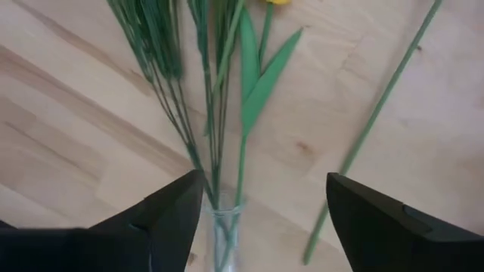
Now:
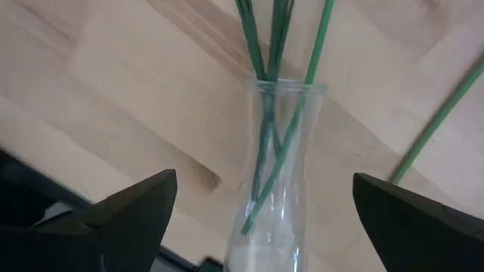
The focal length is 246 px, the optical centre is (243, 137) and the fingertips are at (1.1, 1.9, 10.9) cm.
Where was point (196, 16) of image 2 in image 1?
[159, 154]
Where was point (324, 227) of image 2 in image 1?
out of view
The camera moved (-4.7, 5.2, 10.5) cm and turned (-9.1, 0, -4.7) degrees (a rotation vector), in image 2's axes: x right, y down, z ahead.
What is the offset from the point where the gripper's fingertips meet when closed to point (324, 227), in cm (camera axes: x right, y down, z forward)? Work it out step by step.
Match in image 1: out of view, so can't triangulate
Estimated depth ≈ 20.2 cm
Right of the camera = (x − centre x) × depth / focal length = (324 − 243) × 20.2 / 246 = 6.7 cm
Down from the camera = (y − centre y) × depth / focal length = (227 − 137) × 20.2 / 246 = 7.4 cm
Offset = (right, down, depth) − fingertips = (6.7, 7.4, 20.2) − (1.1, 1.9, 10.9) = (5.6, 5.5, 9.3) cm
Between the fingers? no
